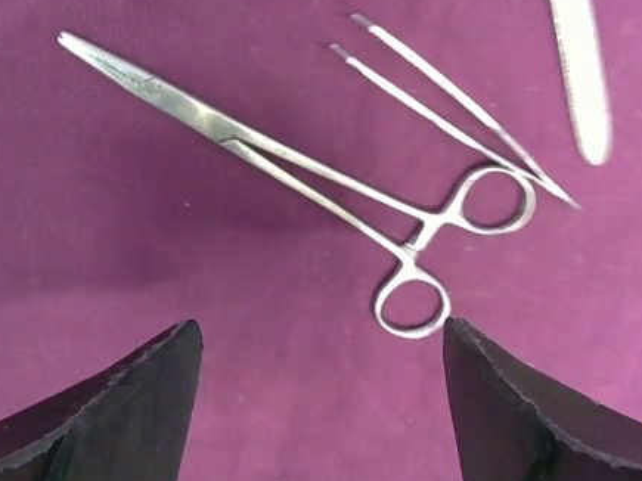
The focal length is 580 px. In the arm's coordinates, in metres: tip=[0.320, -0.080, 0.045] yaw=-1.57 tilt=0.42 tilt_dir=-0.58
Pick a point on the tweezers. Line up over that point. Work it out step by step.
Tweezers: pixel (467, 99)
Spot straight below the gripper: (301, 263)
Error right in the picture ≈ 0.049 m
Error up in the picture ≈ 0.048 m
Picture right, in the arm's axes = (cos(yaw), sin(yaw)) = (cos(-1.57), sin(-1.57)) = (0.001, -1.000)
Picture up, in the arm's axes = (-sin(yaw), cos(yaw)) = (1.000, 0.001)
Move = error right × picture right + error up × picture up = 0.049 × (0.001, -1.000) + 0.048 × (1.000, 0.001) = (0.048, -0.049) m
Goal = tip + move = (0.320, -0.080) + (0.048, -0.049) = (0.368, -0.129) m
Distance to move = √(0.048² + (-0.049)²) = 0.069 m
Lined up before moving (within 0.02 m)? 0.069 ≥ 0.02, so no
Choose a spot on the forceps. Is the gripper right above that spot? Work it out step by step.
Forceps: pixel (316, 176)
Spot straight below the gripper: (301, 263)
Error right in the picture ≈ 0.005 m
Error up in the picture ≈ 0.028 m
Picture right, in the arm's axes = (cos(yaw), sin(yaw)) = (cos(-1.57), sin(-1.57)) = (0.001, -1.000)
Picture up, in the arm's axes = (-sin(yaw), cos(yaw)) = (1.000, 0.001)
Move = error right × picture right + error up × picture up = 0.005 × (0.001, -1.000) + 0.028 × (1.000, 0.001) = (0.028, -0.005) m
Goal = tip + move = (0.320, -0.080) + (0.028, -0.005) = (0.348, -0.085) m
Distance to move = √(0.028² + (-0.005)²) = 0.028 m
Lined up (within 0.02 m)? 0.028 ≥ 0.02, so no
